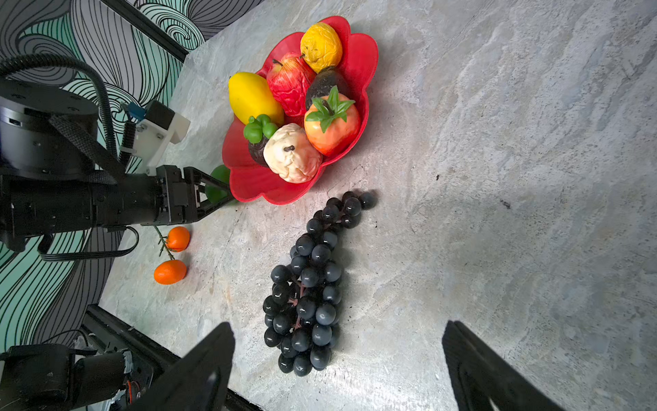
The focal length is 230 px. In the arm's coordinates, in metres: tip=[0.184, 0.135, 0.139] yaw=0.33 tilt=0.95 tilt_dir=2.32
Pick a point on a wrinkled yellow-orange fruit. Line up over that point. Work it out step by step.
Wrinkled yellow-orange fruit: at (320, 40)
Spot straight below the gripper: (412, 315)
Gap right in the image ~ -0.061 m
Gap up in the image ~ 0.288 m
Image right, in the arm's axes = (cos(yaw), sin(yaw)) = (cos(0.33), sin(0.33)) = (0.946, 0.324)
Image up, in the arm's axes = (-sin(yaw), cos(yaw)) = (-0.324, 0.946)
Move = gap right * image right + gap up * image up = -0.061 * (0.946, 0.324) + 0.288 * (-0.324, 0.946) = (-0.151, 0.253) m
Target = tip + move = (0.184, 0.135) + (-0.151, 0.253) = (0.033, 0.388) m
Length of the move = sqrt((-0.151)**2 + 0.253**2) = 0.295 m
Lined up to begin with (within 0.02 m)? 0.295 >= 0.02, so no
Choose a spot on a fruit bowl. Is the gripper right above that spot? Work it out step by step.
Fruit bowl: at (254, 180)
Spot straight below the gripper: (412, 315)
Gap right in the image ~ -0.194 m
Gap up in the image ~ 0.158 m
Image right, in the arm's axes = (cos(yaw), sin(yaw)) = (cos(0.33), sin(0.33)) = (0.946, 0.324)
Image up, in the arm's axes = (-sin(yaw), cos(yaw)) = (-0.324, 0.946)
Move = gap right * image right + gap up * image up = -0.194 * (0.946, 0.324) + 0.158 * (-0.324, 0.946) = (-0.235, 0.087) m
Target = tip + move = (0.184, 0.135) + (-0.235, 0.087) = (-0.051, 0.222) m
Length of the move = sqrt((-0.235)**2 + 0.087**2) = 0.251 m
Lined up (within 0.02 m)? 0.251 >= 0.02, so no
